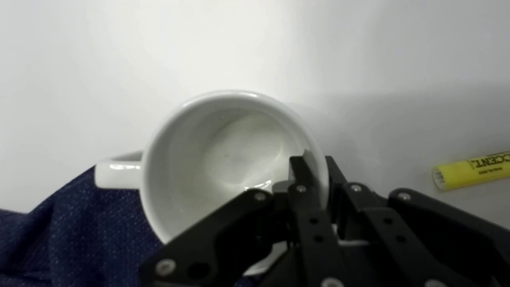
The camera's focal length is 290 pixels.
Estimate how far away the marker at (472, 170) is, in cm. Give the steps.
Actual size ≈ 1.9 cm
Endpoints: (470, 159), (475, 184)
Size in pixels = sqrt((475 - 470)^2 + (184 - 159)^2) = 25 px
Distance from the camera = focal length * actual size / size in pixels = 290 * 1.9 / 25 = 22.0 cm
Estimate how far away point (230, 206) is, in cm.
11.3
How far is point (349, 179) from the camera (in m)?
0.229
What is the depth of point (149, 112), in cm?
22.8
